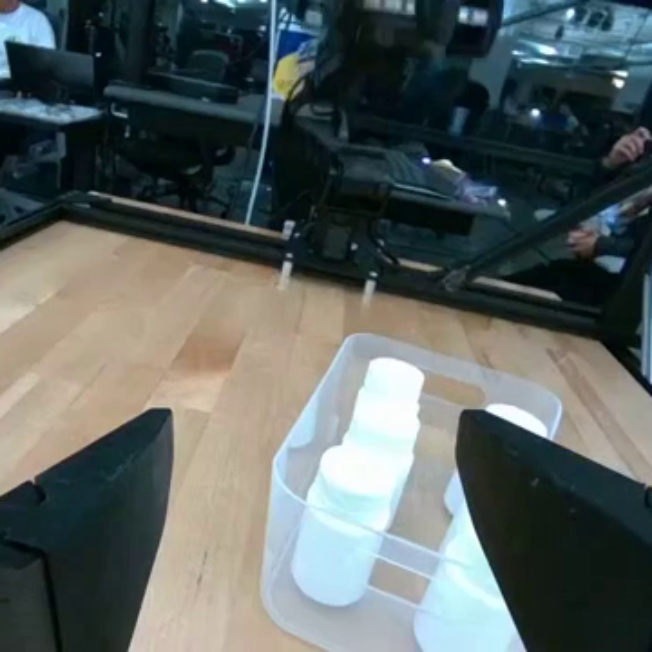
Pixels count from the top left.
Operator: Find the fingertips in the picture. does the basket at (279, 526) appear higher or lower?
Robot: lower
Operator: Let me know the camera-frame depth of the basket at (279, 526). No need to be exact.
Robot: ~26 cm
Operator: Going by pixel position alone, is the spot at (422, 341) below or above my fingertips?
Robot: above
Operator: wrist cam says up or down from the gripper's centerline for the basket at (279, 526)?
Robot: down
